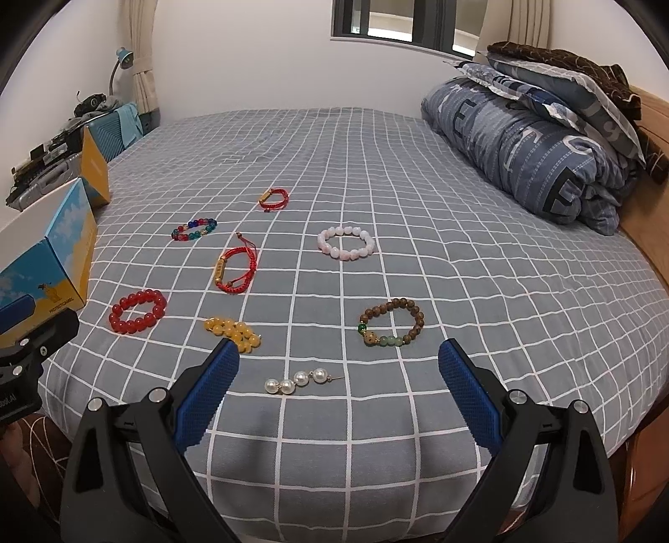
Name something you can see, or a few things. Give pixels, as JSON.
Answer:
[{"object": "brown wooden bracelet", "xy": [391, 327]}]

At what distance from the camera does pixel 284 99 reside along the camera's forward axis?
1007 millimetres

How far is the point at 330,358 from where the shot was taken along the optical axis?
210 mm

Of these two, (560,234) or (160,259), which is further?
(560,234)

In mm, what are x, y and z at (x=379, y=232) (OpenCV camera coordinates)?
(55, -57, 360)

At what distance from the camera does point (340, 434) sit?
15.5 cm

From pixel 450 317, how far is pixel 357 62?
119.2 cm

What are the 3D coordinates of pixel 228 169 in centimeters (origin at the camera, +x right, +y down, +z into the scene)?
(-28.3, -25.8, 56.7)

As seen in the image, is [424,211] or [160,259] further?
[424,211]

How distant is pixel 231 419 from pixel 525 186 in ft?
2.279

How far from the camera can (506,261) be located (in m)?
0.322

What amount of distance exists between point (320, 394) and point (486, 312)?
200 mm

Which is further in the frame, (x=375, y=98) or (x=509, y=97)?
(x=375, y=98)

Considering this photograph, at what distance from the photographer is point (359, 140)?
0.816 metres

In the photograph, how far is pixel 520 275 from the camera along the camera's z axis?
30.0 centimetres

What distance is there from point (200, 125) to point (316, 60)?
610 millimetres

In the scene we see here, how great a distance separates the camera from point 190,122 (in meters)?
0.947

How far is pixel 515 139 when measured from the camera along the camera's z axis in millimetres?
470
